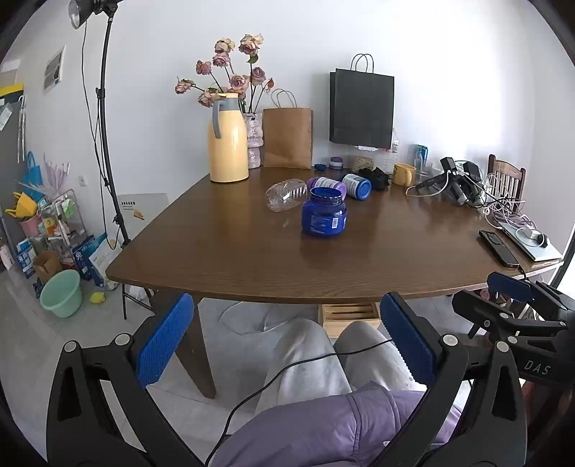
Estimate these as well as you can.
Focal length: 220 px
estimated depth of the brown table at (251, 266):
34.6 cm
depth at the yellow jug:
65.3 cm
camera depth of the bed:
not visible
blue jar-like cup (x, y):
(324, 212)
